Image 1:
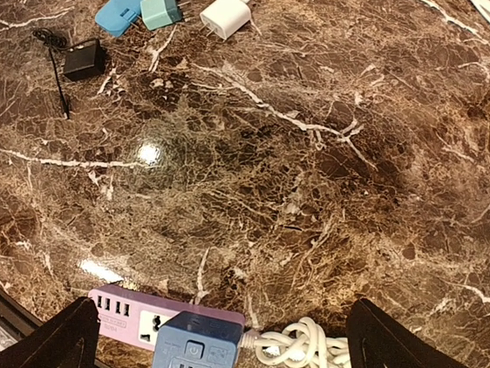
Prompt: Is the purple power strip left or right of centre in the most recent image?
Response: left

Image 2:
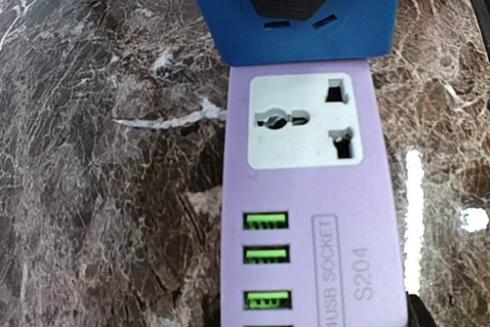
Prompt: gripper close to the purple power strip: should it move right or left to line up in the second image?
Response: right

